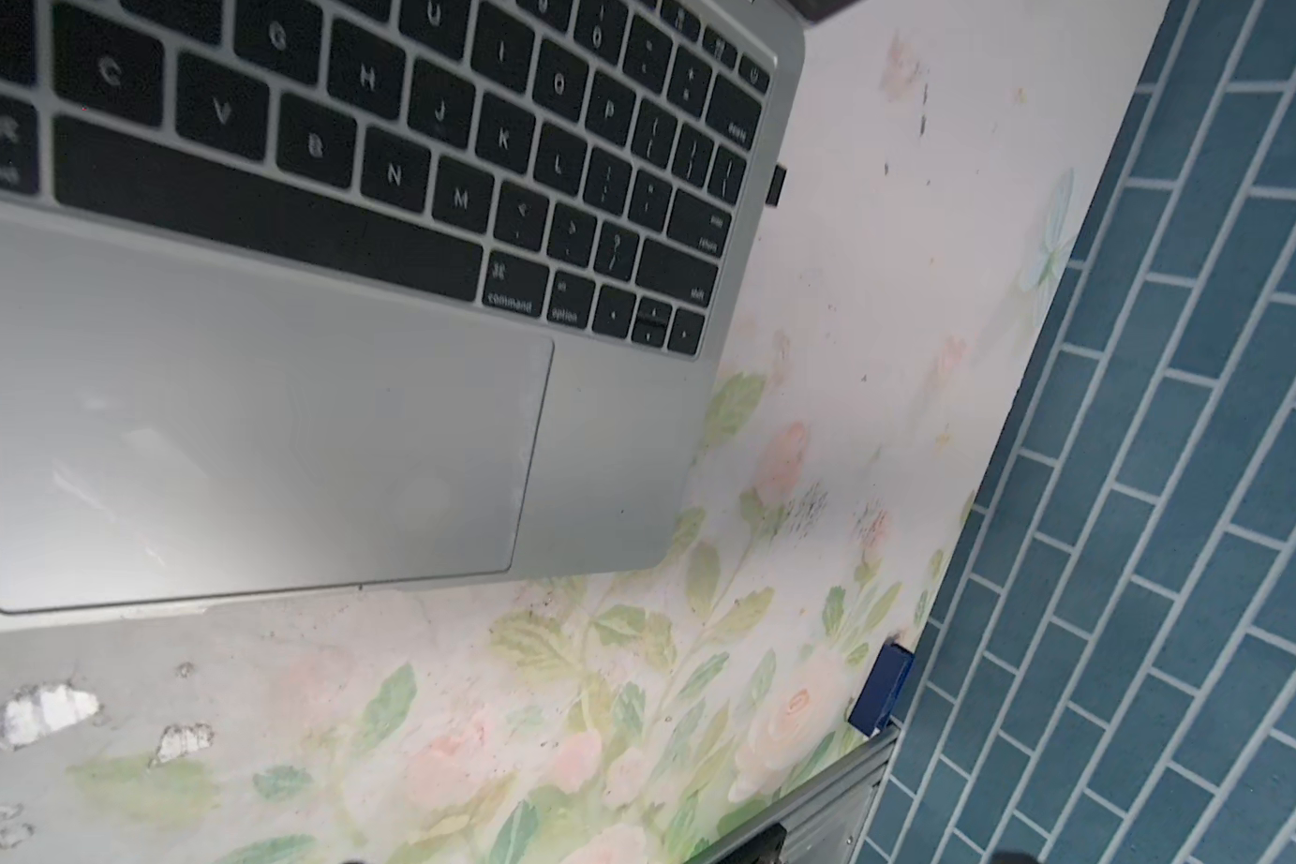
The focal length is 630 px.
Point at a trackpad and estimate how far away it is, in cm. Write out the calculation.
Location: (245, 429)
Endpoints: (261, 268), (278, 589)
Apparent size = √((278 - 261)² + (589 - 268)²) = 321 px
Physical size ≈ 8.7 cm
Depth = focal length × physical size / apparent size = 630 × 8.7 / 321 = 17.1 cm
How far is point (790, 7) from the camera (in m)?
0.228
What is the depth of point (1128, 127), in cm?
49.5
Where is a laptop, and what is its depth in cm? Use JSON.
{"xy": [283, 206], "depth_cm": 15.5}
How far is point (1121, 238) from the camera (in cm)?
51.1
